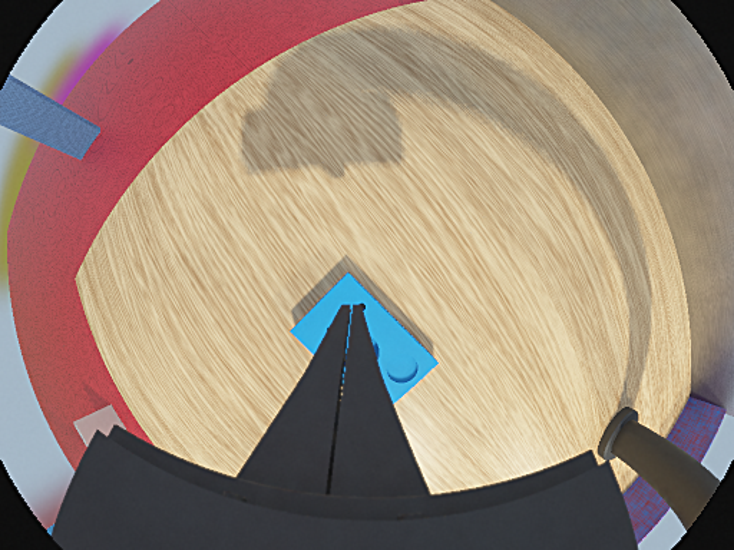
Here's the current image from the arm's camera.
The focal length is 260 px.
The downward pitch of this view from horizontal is 89°.
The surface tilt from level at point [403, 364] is 1°.
